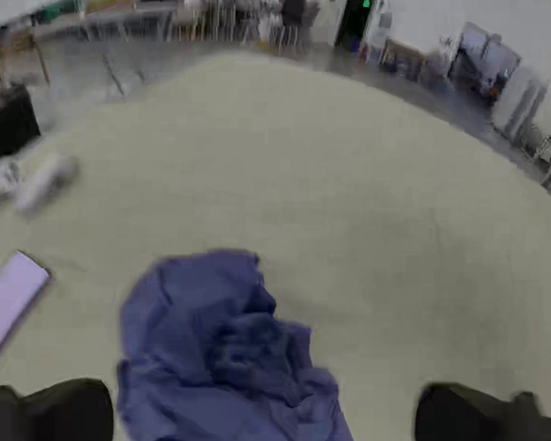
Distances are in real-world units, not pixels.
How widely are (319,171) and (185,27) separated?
5.64 meters

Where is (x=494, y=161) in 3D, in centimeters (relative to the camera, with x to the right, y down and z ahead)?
(91.6, -28.0, 87.7)

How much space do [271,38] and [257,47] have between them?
0.34 metres

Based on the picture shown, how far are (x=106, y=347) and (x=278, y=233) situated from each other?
238mm

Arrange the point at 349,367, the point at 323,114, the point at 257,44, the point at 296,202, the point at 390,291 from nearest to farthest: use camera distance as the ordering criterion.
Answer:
the point at 349,367, the point at 390,291, the point at 296,202, the point at 323,114, the point at 257,44

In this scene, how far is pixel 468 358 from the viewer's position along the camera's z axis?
253 mm

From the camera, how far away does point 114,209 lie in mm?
321

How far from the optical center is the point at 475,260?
0.39 meters

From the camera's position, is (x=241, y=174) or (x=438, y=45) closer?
(x=241, y=174)

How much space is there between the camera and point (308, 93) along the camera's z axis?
0.80m

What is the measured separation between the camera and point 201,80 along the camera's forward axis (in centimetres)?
75.1

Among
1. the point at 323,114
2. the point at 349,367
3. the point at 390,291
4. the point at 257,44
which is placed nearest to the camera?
the point at 349,367

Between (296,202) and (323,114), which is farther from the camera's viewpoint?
(323,114)

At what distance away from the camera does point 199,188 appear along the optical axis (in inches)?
14.83

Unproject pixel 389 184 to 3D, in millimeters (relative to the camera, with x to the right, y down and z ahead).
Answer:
(217, -72, 485)

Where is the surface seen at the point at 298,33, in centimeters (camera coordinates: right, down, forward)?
(43.7, -351.7, 428.0)

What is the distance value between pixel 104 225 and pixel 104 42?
6.06 m

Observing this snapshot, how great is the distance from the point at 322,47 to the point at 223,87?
20.324ft

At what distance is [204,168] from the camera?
16.27 inches

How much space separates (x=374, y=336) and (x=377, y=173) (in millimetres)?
341

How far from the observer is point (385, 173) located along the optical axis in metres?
0.51

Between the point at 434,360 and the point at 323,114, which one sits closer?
the point at 434,360

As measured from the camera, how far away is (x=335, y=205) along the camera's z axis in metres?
0.41
